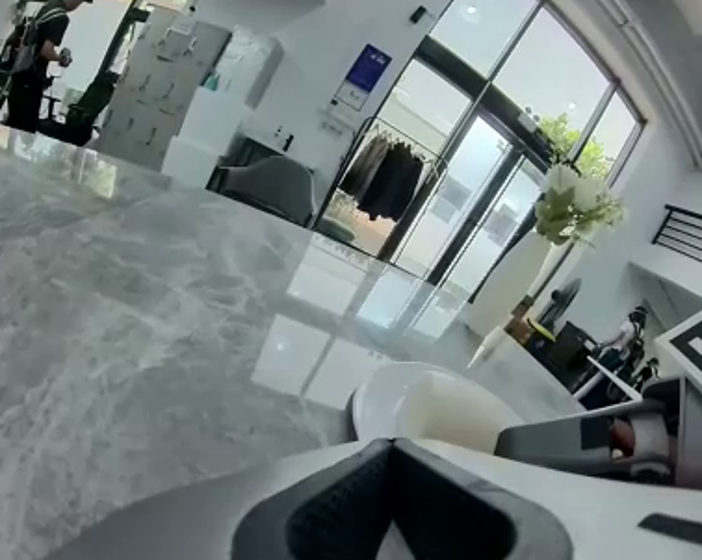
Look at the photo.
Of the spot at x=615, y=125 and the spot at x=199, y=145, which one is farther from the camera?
the spot at x=615, y=125
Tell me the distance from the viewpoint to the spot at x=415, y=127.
about 2.99 m
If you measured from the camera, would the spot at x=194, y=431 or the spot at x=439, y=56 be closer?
the spot at x=194, y=431
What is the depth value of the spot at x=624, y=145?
about 2.98 m
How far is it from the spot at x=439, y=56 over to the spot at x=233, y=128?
about 2.36 m
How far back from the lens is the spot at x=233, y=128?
about 2.28 m
